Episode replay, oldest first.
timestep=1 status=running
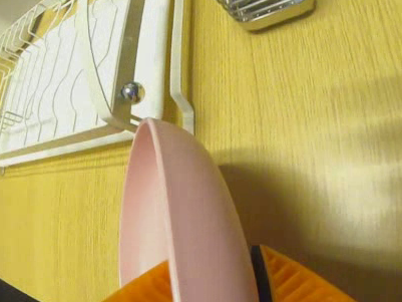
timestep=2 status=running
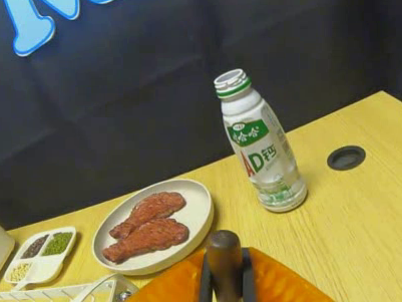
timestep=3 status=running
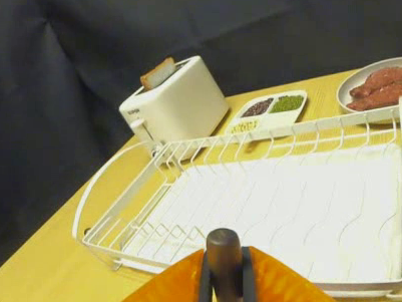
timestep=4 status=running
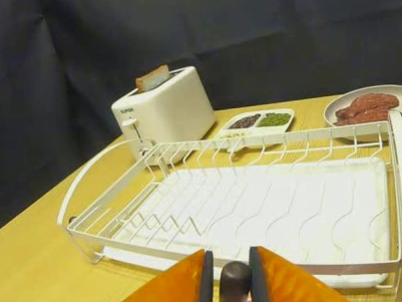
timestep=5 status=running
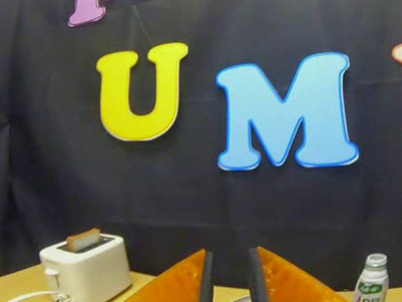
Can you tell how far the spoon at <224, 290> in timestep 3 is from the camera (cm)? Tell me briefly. Estimated at 12.5 centimeters.
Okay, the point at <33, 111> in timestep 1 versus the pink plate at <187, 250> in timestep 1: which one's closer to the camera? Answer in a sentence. The pink plate at <187, 250> in timestep 1 is nearer.
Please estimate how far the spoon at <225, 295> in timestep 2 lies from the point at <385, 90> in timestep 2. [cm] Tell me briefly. ~58.5 centimeters
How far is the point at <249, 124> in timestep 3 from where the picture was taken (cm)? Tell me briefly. 62.3 centimeters or so.
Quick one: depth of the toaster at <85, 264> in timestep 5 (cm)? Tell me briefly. Depth: 63.4 centimeters.
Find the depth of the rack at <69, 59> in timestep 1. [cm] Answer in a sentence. The depth is 41.0 centimeters.
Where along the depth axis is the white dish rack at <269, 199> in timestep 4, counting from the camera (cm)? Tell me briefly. Roughly 40.6 centimeters.
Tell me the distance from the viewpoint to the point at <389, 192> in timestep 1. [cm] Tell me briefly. 16.0 centimeters from the camera.
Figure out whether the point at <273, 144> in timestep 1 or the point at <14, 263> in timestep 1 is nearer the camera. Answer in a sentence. I'd say the point at <273, 144> in timestep 1.
